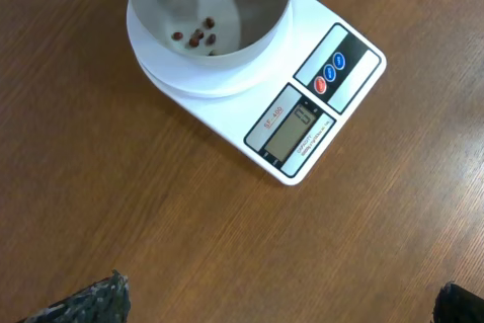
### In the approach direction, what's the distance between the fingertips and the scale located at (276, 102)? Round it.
9 inches.

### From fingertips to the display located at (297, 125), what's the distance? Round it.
8 inches.

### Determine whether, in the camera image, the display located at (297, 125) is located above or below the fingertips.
Above.

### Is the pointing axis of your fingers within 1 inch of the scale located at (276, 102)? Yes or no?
Yes.

